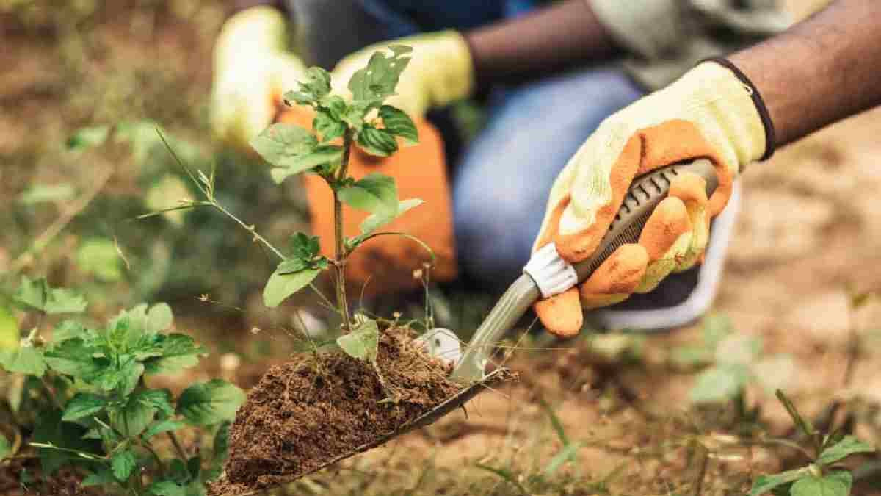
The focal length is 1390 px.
Q1. From this vantage point, how far off is the seedling at [335, 172]?
A1. About 0.679 m

Q2. Please tell me the depth of the orange and yellow gardening glove at [639, 151] as seen from the camera.
A2. About 0.738 m

